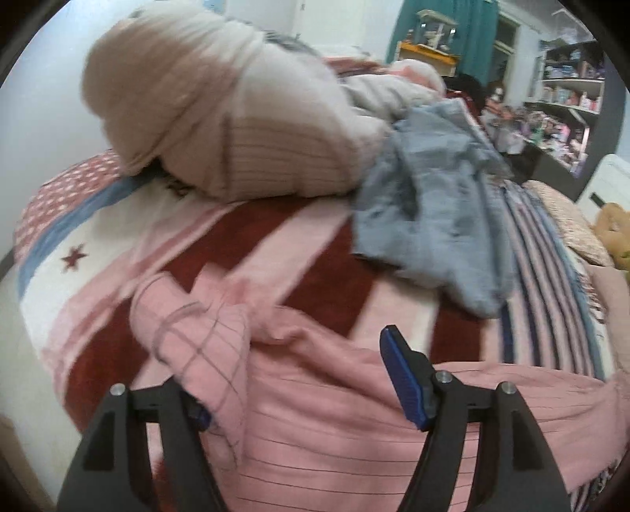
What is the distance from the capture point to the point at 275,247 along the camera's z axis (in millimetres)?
263

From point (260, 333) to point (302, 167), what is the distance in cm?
19.9

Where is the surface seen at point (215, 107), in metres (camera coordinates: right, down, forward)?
(-0.108, -0.174, 0.209)

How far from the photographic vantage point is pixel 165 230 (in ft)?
0.84

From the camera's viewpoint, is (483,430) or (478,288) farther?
(478,288)

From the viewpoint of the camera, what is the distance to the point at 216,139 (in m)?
0.23

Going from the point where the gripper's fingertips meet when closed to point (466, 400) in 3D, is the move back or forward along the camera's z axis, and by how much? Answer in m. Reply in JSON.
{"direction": "back", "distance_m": 0.071}

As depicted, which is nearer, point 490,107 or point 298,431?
point 298,431

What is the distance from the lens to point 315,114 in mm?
230

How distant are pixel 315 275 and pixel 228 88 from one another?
23.2cm

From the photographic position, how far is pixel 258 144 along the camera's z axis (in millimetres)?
247

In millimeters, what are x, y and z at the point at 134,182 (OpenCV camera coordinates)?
(-318, -147, 325)

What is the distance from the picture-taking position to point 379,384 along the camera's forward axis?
15.2 centimetres

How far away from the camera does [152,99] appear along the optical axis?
162 millimetres

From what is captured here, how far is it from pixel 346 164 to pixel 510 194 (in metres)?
0.80

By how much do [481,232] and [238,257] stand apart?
32.6cm

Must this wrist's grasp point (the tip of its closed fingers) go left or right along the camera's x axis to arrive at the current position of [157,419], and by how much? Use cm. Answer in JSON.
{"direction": "left", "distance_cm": 5.4}

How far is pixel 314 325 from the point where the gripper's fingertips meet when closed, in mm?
72

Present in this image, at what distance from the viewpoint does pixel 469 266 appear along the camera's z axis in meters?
0.25

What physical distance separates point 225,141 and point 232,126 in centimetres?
2.0

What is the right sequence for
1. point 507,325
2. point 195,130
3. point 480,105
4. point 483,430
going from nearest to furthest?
point 483,430 < point 195,130 < point 507,325 < point 480,105

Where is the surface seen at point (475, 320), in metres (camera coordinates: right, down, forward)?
(0.196, 0.066, 0.238)

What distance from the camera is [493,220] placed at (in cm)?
28.3

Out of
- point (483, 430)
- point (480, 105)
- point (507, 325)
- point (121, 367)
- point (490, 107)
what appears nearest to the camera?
point (483, 430)

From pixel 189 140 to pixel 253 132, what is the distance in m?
0.08

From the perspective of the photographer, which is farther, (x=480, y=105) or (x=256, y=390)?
(x=480, y=105)

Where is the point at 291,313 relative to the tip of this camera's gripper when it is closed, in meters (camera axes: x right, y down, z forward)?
(-0.018, 0.006, 0.072)
